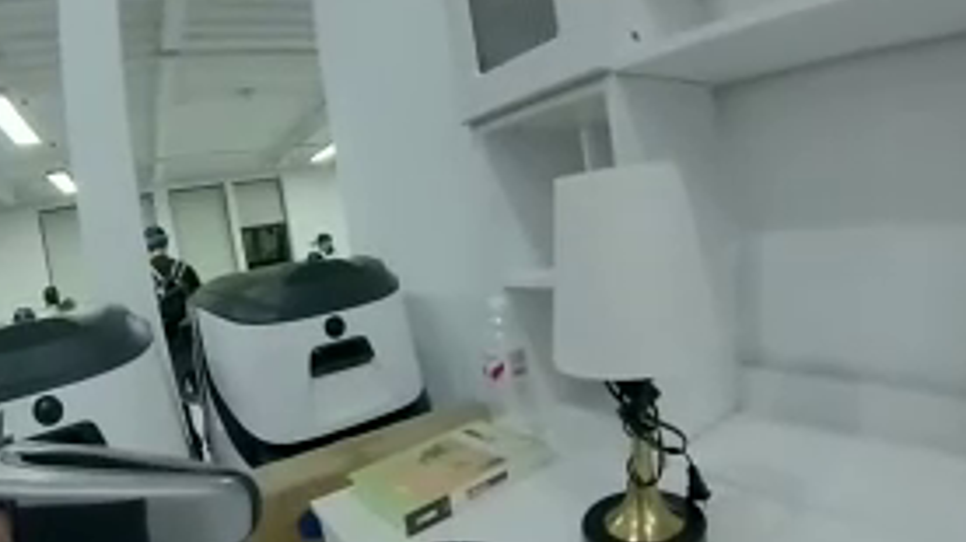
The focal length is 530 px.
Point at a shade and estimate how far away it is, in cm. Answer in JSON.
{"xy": [638, 312], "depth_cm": 41.3}
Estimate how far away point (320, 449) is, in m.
1.122
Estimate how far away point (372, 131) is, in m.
1.692
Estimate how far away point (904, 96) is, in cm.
50.5
